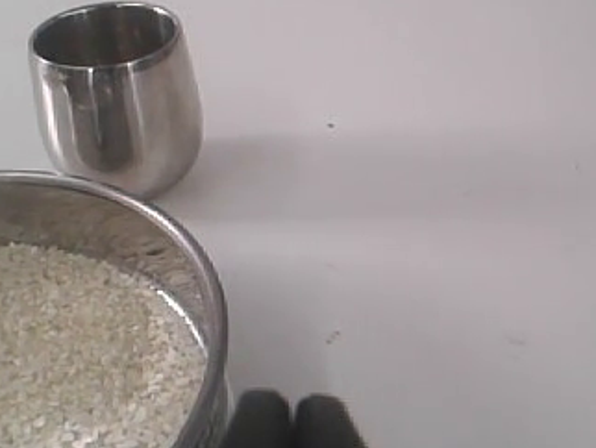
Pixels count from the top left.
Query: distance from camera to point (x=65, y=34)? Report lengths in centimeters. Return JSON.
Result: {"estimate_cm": 43.0}
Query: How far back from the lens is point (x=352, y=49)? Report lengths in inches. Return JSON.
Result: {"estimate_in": 21.8}
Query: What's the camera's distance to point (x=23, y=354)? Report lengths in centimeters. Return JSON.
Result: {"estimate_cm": 32.9}
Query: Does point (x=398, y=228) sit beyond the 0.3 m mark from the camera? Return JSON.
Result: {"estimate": true}
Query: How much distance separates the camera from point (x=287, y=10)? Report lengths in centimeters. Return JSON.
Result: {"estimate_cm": 60.4}
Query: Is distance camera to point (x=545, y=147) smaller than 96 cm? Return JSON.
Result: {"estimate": true}
